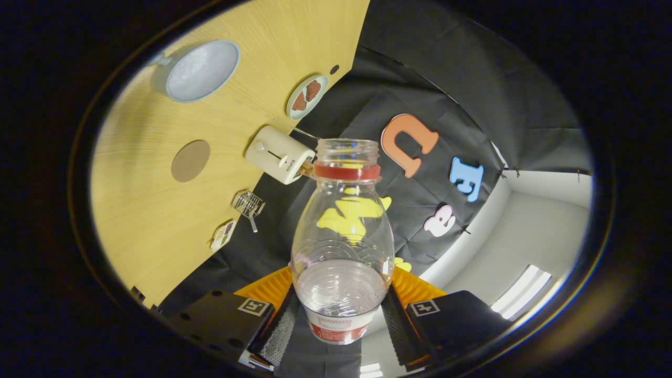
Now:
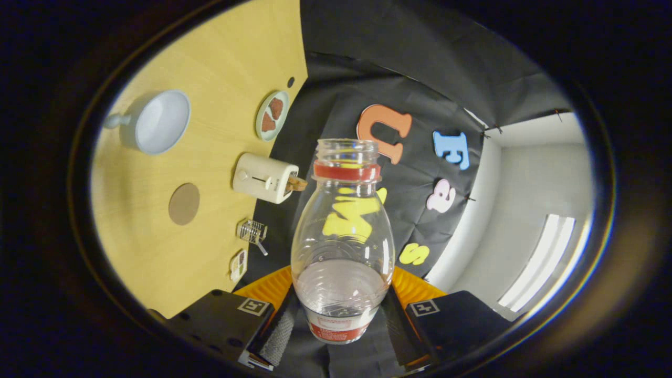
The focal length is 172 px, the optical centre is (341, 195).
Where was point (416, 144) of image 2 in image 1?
[434, 164]
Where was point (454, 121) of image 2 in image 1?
[478, 151]
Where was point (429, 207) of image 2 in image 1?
[426, 228]
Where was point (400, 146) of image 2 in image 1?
[418, 161]
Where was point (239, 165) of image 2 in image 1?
[259, 136]
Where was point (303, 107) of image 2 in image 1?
[337, 97]
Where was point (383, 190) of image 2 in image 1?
[388, 198]
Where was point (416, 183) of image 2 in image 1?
[421, 201]
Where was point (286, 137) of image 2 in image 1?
[311, 121]
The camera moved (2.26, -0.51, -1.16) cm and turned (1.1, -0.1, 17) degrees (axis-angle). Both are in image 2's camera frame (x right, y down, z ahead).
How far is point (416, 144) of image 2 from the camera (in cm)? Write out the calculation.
Same point in image 1: (434, 164)
Lens distortion: too large to triangulate
Depth ≈ 92.7 cm
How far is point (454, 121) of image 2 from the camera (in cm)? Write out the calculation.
Same point in image 1: (478, 151)
Lens distortion: too large to triangulate
Depth ≈ 93.1 cm
